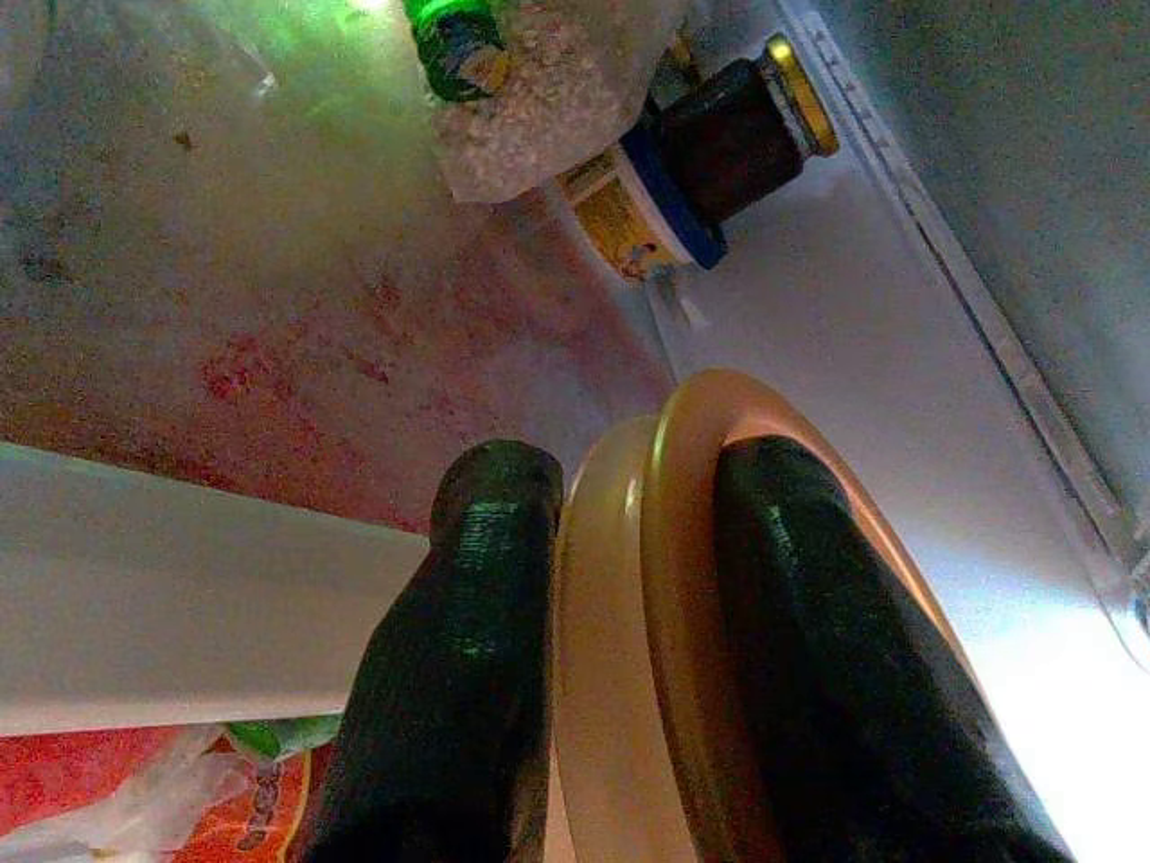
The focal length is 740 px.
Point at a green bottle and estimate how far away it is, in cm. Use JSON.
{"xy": [457, 31], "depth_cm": 22.9}
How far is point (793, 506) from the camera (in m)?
0.075
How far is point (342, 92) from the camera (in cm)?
22.6
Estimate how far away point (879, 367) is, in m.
0.370
